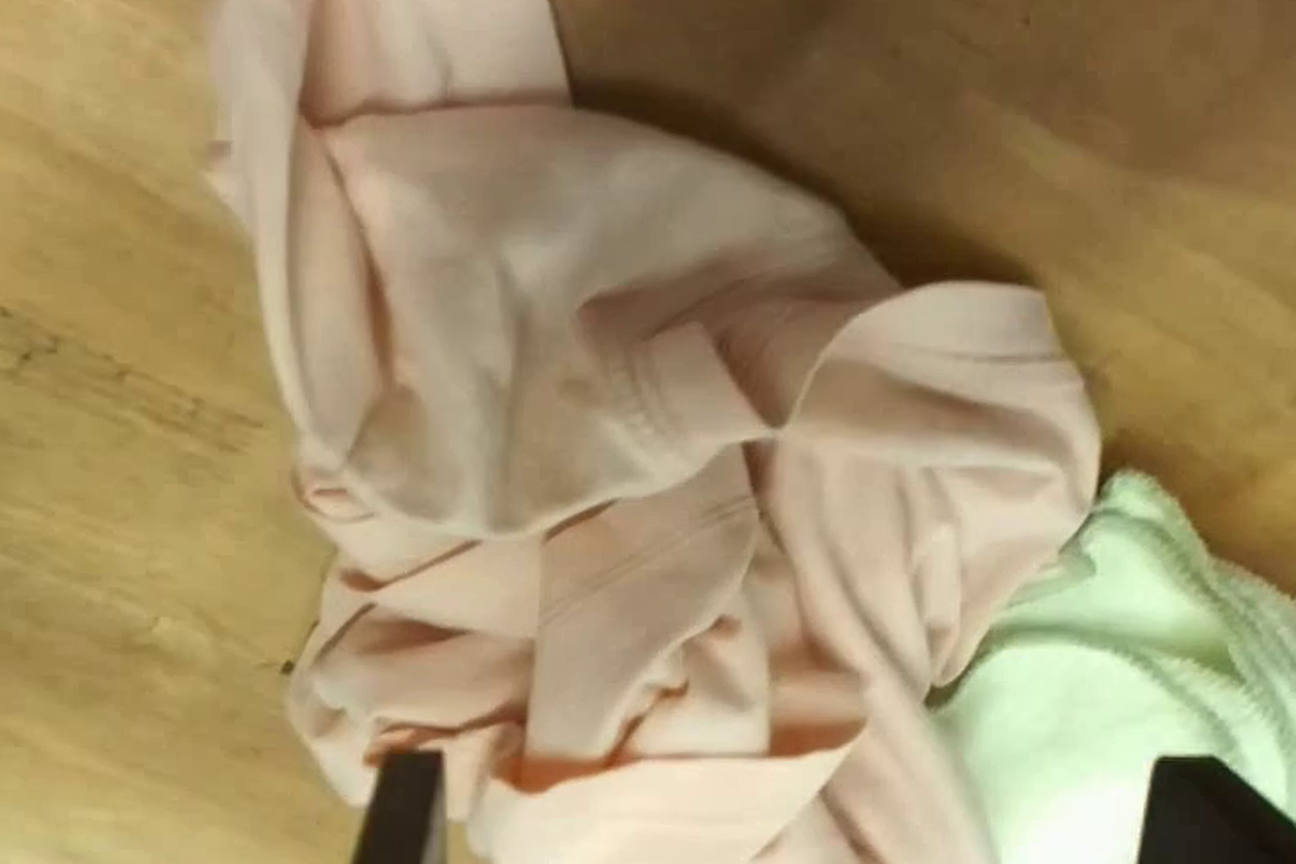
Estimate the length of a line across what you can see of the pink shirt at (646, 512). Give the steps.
True size ≈ 18.1 cm
Edge pixels: (309, 512), (1089, 512)
Size in the image = 1089 - 309 = 780 px
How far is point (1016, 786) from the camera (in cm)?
34.5
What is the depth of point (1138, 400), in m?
0.316
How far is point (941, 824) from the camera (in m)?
0.316
